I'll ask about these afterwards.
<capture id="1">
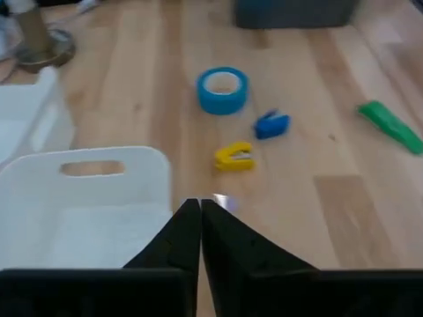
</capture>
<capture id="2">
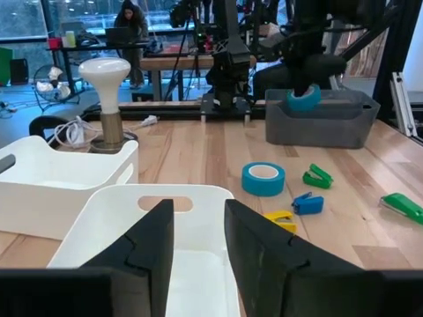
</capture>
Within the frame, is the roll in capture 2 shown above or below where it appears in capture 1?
below

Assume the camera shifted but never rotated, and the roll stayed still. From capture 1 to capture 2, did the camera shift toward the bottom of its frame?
no

